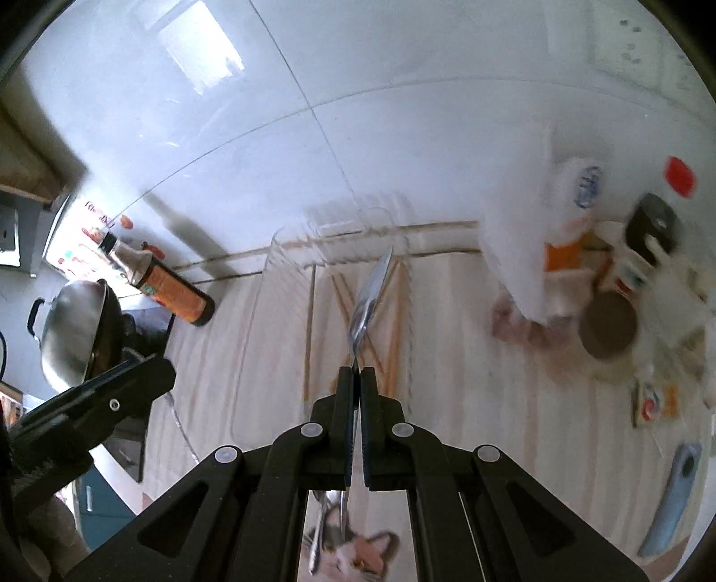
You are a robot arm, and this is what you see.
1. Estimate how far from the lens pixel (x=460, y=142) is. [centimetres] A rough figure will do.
Around 21 cm.
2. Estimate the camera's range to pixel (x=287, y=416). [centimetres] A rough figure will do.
Around 32 cm.
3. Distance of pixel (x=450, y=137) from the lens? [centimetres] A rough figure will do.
Around 21 cm.
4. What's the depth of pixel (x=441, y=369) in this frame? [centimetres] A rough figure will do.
Around 29 cm.
